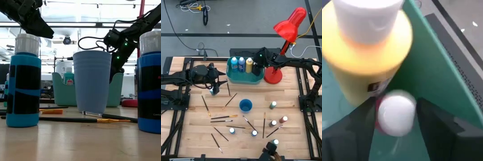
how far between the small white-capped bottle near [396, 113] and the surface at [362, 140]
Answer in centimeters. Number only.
3.6

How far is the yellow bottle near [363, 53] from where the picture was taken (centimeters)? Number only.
6.5

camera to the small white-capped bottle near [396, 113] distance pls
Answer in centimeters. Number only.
9.8

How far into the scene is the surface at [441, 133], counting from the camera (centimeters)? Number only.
7.5

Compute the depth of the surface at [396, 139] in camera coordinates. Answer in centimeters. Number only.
18.4

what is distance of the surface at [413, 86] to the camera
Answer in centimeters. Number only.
13.9

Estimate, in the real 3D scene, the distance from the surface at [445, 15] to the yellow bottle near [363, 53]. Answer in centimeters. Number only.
159.7

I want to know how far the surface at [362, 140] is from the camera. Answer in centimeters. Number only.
6.5

